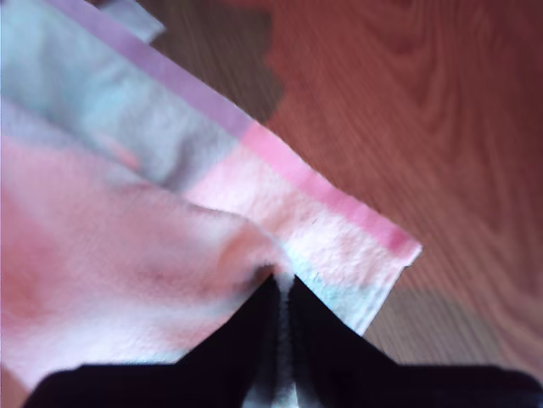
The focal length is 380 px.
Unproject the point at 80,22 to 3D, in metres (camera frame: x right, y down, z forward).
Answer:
(-0.101, -0.094, 0.197)

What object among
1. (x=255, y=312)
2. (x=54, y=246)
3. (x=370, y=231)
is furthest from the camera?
(x=370, y=231)

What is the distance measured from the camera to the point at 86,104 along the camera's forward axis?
18.6 centimetres

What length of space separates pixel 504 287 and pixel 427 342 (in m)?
0.047

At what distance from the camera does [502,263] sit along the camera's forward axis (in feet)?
0.613

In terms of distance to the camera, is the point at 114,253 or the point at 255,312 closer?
the point at 255,312

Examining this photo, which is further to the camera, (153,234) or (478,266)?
(478,266)

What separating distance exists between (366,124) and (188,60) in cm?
9.8

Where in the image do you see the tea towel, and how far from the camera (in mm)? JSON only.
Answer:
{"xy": [128, 246], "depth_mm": 161}

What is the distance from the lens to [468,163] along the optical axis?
0.645 feet

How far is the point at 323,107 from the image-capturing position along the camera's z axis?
0.199 meters

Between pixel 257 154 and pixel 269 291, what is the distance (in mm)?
90

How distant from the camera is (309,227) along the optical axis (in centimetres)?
18.2

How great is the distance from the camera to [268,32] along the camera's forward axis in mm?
207

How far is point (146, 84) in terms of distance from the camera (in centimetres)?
19.3

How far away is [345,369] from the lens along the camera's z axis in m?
0.063

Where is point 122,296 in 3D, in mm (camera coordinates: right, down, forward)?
(-62, 36, 156)

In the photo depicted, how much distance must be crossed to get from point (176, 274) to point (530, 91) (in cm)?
20.5
